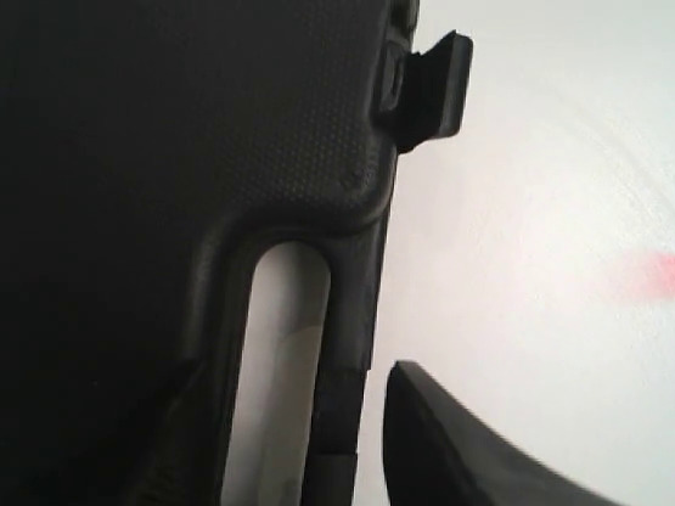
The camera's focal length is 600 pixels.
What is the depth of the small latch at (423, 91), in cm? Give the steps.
True span: about 2.1 cm
Endpoints: (383, 86), (465, 97)
Span in pixels = sqrt((465 - 383)^2 + (97 - 86)^2) = 83 px
Distance = focal length * true span / span in pixels = 600 * 2.1 / 83 = 15.2 cm
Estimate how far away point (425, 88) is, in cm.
15.5
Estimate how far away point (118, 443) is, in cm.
8.3
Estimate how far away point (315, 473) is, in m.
0.164
